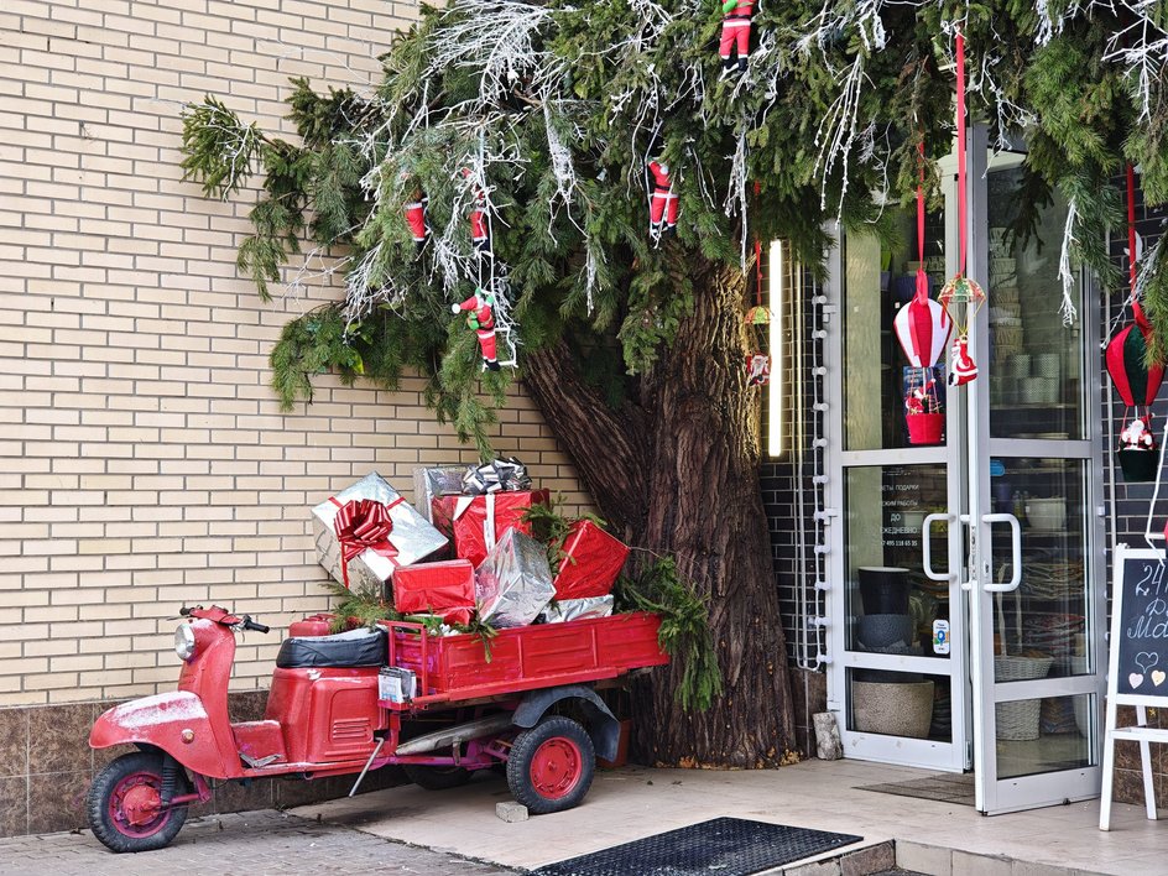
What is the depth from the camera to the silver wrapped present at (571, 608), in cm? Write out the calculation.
Edge pixels: (540, 614), (614, 604)
Actual size across the view ≈ 38.8 cm
Size in pixels = sqrt((614 - 540)^2 + (614 - 604)^2) = 75 px
Focal length ≈ 1350 px
Depth = focal length * actual size / size in pixels = 1350 * 38.8 / 75 = 698.4 cm
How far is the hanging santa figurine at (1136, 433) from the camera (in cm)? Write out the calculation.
Edge pixels: (1119, 439), (1154, 439)
Actual size across the view ≈ 16.9 cm
Size in pixels = 1154 - 1119 = 35 px
Depth = focal length * actual size / size in pixels = 1350 * 16.9 / 35 = 651.9 cm
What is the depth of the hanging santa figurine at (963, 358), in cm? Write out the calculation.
Edge pixels: (963, 335), (963, 385)
Actual size across the view ≈ 21.1 cm
Size in pixels = 385 - 335 = 50 px
Depth = focal length * actual size / size in pixels = 1350 * 21.1 / 50 = 569.7 cm
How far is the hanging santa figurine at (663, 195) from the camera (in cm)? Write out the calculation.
Edge pixels: (655, 159), (657, 240)
Actual size across the view ≈ 38.3 cm
Size in pixels = sqrt((657 - 655)^2 + (240 - 159)^2) = 81 px
Depth = focal length * actual size / size in pixels = 1350 * 38.3 / 81 = 638.3 cm
